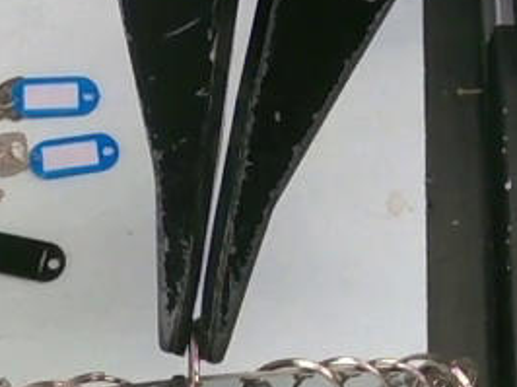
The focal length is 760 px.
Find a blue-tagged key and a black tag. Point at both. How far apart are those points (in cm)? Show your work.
Blue-tagged key: at (90, 152), depth ≈ 41.0 cm
Black tag: at (4, 253), depth ≈ 39.4 cm
Gap in the image plane ≈ 6.9 cm
Depth gap = 41.0 − 39.4 = 1.6 cm
Total distance = √(gap in the image plane² + depth gap²) = √(6.9² + 1.6²) = 7.1 cm
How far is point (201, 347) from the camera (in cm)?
14.2
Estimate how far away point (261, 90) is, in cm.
10.8
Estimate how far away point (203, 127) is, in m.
0.112
